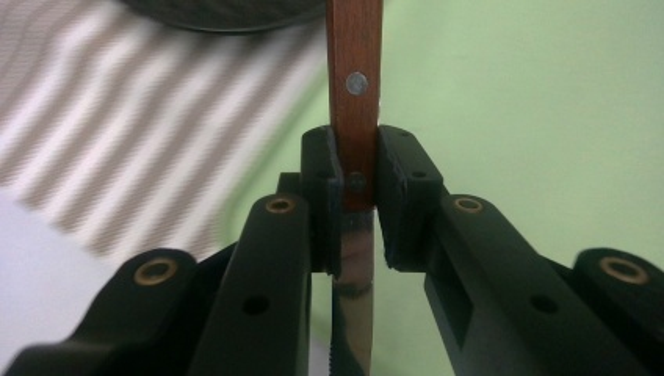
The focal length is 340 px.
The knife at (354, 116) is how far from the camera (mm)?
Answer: 95 mm
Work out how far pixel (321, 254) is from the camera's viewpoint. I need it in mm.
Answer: 85 mm
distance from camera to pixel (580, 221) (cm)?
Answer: 19.7 cm
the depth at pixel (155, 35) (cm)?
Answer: 19.5 cm
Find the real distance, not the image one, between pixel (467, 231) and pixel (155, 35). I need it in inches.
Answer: 8.0 in
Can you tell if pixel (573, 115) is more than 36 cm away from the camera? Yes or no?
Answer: no
